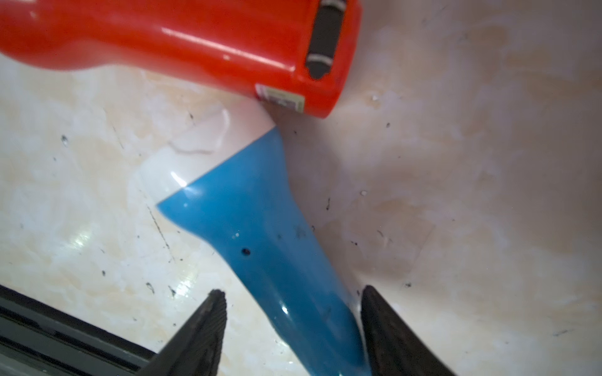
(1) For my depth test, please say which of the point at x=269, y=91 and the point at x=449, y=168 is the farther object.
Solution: The point at x=449, y=168.
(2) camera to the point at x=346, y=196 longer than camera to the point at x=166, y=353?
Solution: Yes.
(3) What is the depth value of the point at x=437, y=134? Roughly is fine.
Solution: 9 cm.
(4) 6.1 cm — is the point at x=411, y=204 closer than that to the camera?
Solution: No.
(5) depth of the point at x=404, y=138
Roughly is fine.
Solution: 9 cm.
